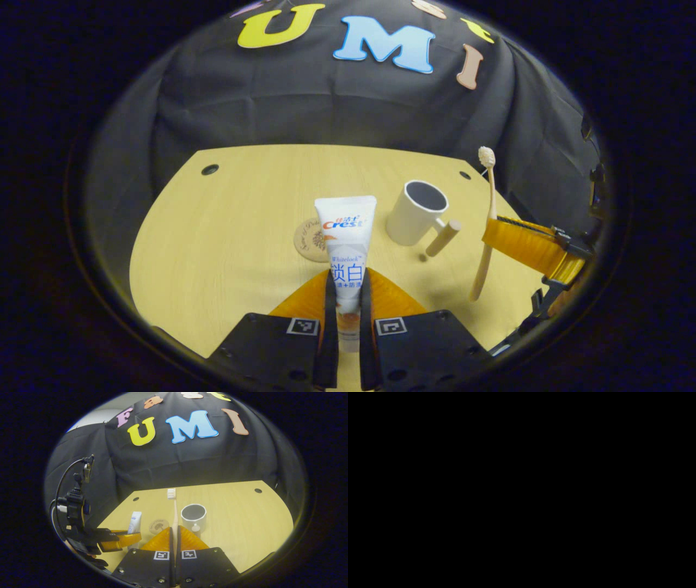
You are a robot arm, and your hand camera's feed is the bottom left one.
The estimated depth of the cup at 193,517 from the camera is 28.4 cm.
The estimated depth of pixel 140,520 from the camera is 38.4 cm.
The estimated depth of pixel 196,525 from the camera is 19.6 cm.
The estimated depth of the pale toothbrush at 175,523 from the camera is 15.3 cm.
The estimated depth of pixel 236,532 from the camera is 21.4 cm.
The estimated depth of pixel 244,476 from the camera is 48.8 cm.
